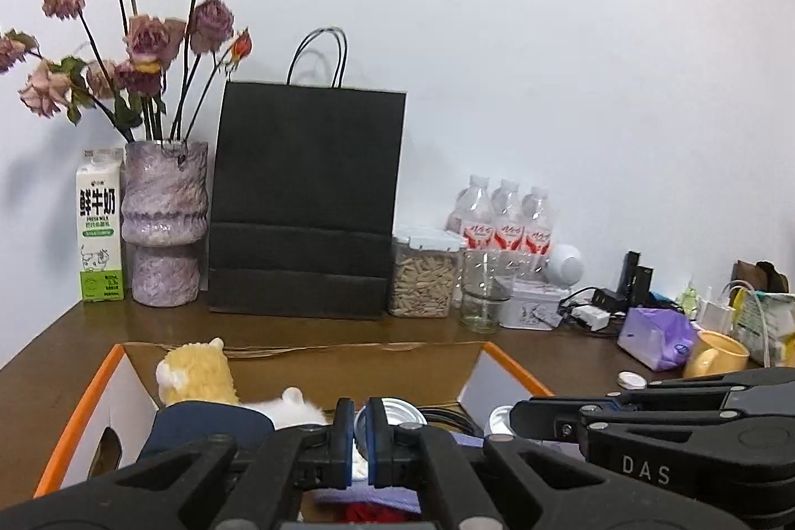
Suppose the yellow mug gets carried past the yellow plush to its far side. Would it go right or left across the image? left
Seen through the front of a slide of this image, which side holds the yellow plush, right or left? left
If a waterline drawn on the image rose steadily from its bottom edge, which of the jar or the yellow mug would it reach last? the jar
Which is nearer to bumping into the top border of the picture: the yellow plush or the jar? the jar
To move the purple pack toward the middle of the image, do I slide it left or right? left
